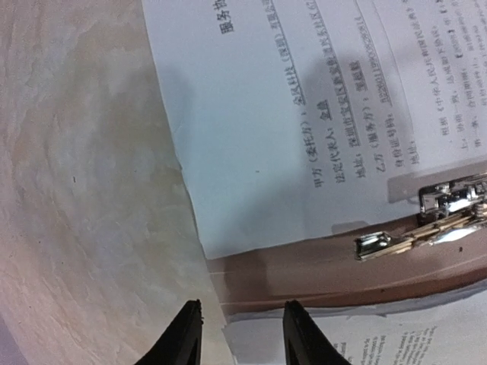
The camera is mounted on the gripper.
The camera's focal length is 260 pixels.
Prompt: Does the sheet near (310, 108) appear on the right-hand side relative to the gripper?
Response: Yes

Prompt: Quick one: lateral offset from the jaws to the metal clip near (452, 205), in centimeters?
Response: 9.7 cm to the right

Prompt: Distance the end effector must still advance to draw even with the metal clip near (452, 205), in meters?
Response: About 0.016 m

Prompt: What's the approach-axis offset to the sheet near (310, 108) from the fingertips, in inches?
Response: About 1.7 in

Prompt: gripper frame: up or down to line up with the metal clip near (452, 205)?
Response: Up

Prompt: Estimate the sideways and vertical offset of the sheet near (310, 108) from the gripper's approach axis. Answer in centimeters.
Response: 2.8 cm to the right, 7.0 cm up

